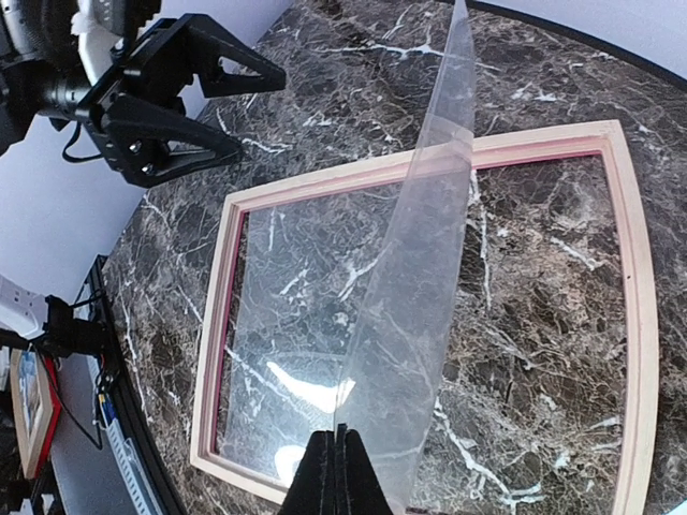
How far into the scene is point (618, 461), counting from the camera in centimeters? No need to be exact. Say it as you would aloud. Eighteen centimetres
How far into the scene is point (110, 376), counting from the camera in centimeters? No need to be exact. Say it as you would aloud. Fifty-two centimetres
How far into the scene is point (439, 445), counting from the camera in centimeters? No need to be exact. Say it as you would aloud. Twenty-five centimetres
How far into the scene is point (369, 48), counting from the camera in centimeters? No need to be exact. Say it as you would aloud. Forty-two centimetres
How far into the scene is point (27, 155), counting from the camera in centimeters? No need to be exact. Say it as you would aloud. Forty-eight centimetres
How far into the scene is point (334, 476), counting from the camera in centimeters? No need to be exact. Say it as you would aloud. Seven centimetres
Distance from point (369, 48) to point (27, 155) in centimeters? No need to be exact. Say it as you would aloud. Sixty centimetres
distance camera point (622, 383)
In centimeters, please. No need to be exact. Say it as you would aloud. Nineteen centimetres
